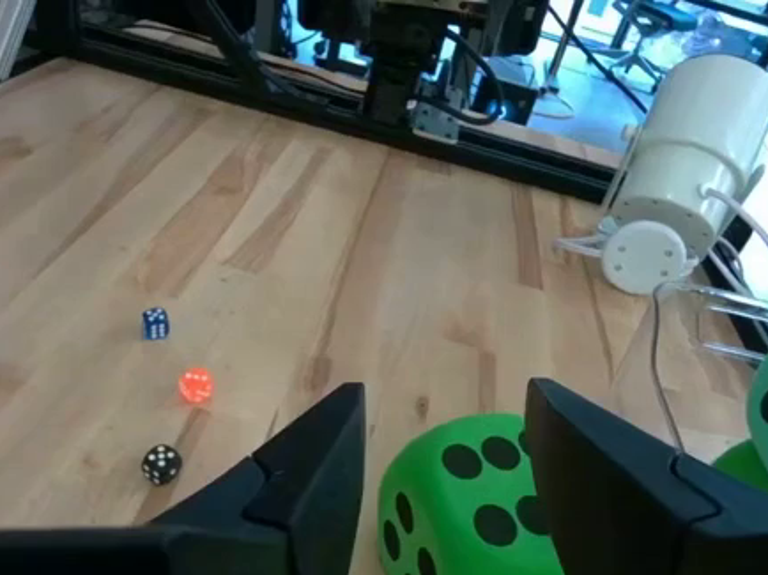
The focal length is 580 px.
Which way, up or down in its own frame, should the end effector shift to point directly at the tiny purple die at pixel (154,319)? Go down.
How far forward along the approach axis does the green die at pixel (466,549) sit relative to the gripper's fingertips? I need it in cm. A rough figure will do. 7 centimeters ahead.
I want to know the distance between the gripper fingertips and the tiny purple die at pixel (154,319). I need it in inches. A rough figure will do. Around 11 inches, I'd say.
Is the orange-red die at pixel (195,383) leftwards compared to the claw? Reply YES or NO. YES
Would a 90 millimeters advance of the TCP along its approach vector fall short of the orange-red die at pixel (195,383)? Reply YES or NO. YES
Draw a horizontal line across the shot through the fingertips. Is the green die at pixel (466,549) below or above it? In the shot, the green die at pixel (466,549) is below the fingertips.
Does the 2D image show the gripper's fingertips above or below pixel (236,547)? In the 2D image, the gripper's fingertips are above pixel (236,547).
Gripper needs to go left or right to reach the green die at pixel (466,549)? Right, judging by the image.
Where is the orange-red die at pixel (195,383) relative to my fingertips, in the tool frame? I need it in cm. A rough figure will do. It's 12 centimeters left, 9 centimeters down and 19 centimeters forward.
